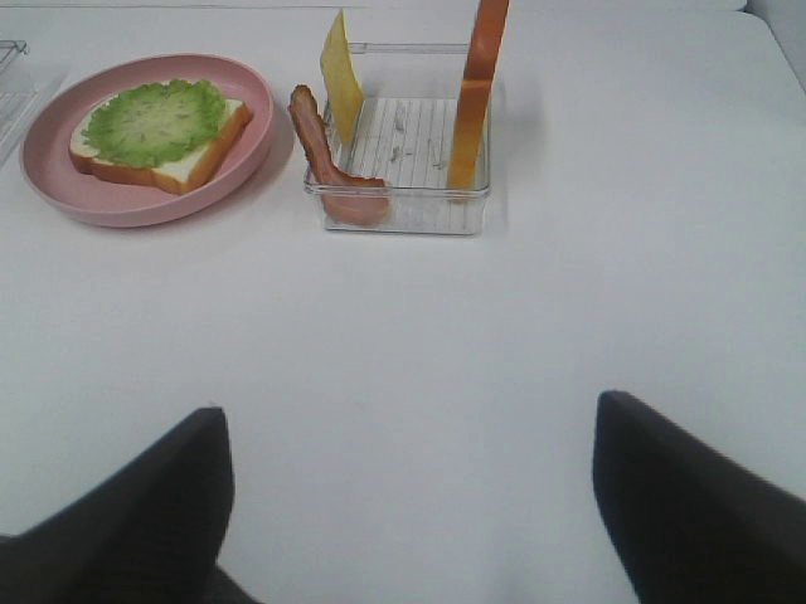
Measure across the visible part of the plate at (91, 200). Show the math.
Actual span ≈ 19.9 cm
Edges: (26, 176), (274, 105)
Apparent span = sqrt((274 - 26)^2 + (176 - 105)^2) = 258 px
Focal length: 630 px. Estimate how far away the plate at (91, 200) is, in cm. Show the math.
Distance = focal length * actual span / apparent span = 630 * 19.9 / 258 = 48.6 cm
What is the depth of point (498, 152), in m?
0.53
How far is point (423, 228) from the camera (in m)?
0.47
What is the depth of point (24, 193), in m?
0.52
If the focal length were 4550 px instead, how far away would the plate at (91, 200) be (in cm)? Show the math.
Distance = focal length * actual span / apparent span = 4550 * 19.9 / 258 = 350.9 cm
